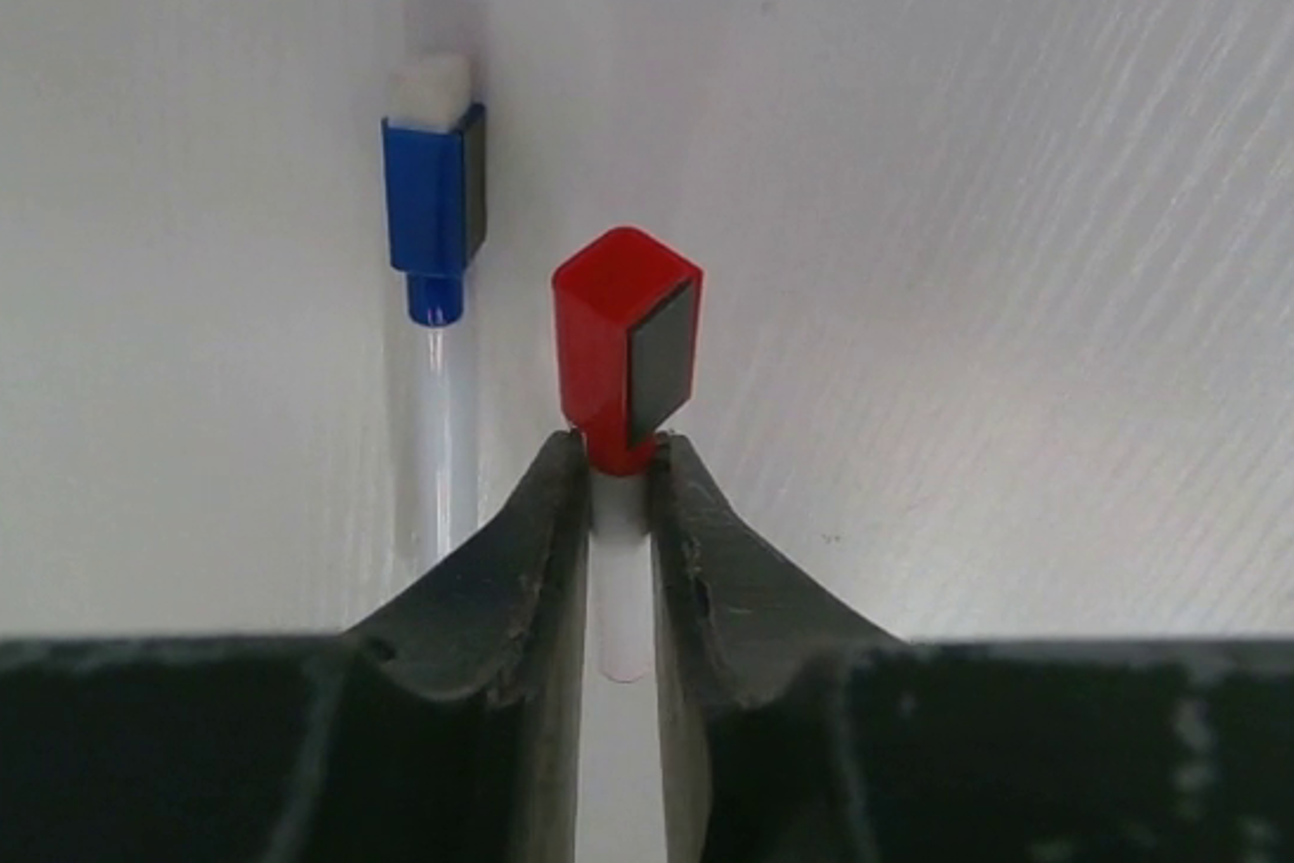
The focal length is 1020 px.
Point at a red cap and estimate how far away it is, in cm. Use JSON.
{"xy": [630, 282], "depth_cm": 10.7}
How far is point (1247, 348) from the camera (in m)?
0.150
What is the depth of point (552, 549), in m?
0.097
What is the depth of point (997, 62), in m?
0.134
